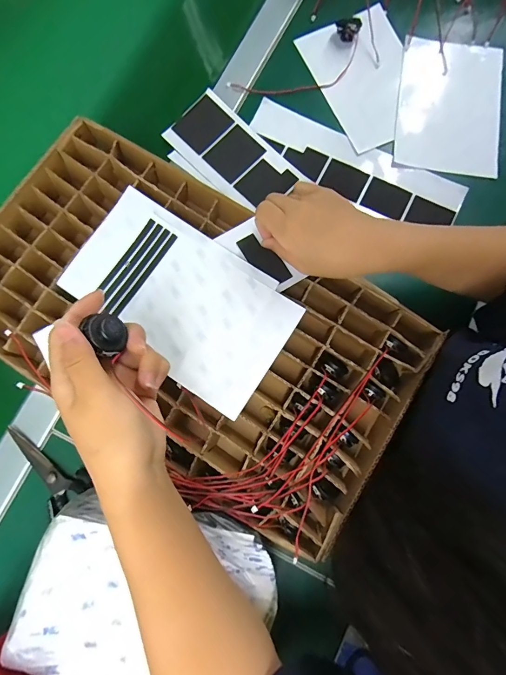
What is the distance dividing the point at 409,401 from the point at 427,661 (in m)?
0.188

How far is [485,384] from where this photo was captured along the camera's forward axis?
0.781ft

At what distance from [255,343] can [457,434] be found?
0.587ft

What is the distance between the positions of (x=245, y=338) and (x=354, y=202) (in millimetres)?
211

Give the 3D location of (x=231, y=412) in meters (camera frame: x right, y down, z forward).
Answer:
(-0.019, 0.069, 0.326)

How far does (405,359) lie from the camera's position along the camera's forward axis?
0.348m

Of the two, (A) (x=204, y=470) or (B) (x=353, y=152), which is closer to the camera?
(A) (x=204, y=470)

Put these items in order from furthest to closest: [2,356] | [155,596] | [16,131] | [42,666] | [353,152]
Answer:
[16,131] > [353,152] > [2,356] > [42,666] > [155,596]

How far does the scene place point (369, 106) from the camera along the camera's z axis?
440 mm

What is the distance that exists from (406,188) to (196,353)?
311 mm

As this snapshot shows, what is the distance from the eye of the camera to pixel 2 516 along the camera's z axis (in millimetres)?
346

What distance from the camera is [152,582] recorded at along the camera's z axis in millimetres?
224

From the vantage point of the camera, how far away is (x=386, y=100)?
0.439 metres

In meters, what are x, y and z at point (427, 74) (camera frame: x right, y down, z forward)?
(0.215, -0.325, 0.441)

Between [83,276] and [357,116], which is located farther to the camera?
[357,116]

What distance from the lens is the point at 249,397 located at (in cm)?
33.0

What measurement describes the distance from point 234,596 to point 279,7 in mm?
661

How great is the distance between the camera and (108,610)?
0.278 metres

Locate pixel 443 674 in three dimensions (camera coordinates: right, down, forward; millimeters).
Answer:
(94, 167, 177)

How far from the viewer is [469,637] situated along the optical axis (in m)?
0.176

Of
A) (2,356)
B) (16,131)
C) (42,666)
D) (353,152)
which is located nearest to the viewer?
(42,666)

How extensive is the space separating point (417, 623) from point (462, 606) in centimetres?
2.6

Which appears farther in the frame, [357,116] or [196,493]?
[357,116]
